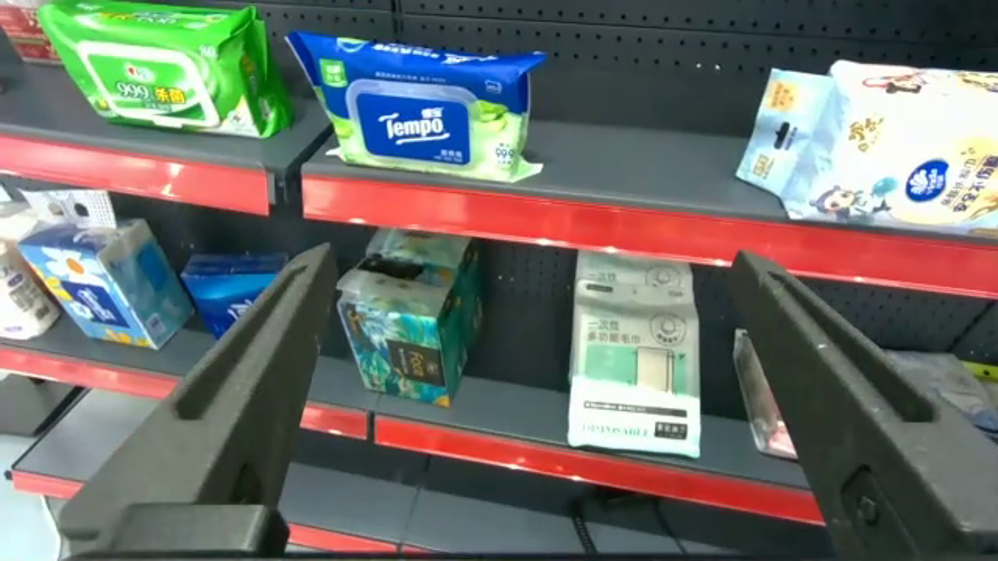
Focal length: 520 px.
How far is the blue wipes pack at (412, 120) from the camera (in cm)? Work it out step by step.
Physical size ≈ 9.7 cm
Opposite edges: (408, 169), (419, 47)
Apparent size = sqrt((419 - 408)^2 + (169 - 47)^2) = 122 px
Depth = focal length * physical size / apparent size = 520 * 9.7 / 122 = 41.3 cm
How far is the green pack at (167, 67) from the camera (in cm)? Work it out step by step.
Physical size ≈ 20.0 cm
Opposite edges: (64, 64), (277, 72)
Apparent size = sqrt((277 - 64)^2 + (72 - 64)^2) = 213 px
Depth = focal length * physical size / apparent size = 520 * 20.0 / 213 = 48.8 cm
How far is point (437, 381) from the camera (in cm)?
67.5
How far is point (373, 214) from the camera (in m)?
0.456
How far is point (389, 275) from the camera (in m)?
0.636
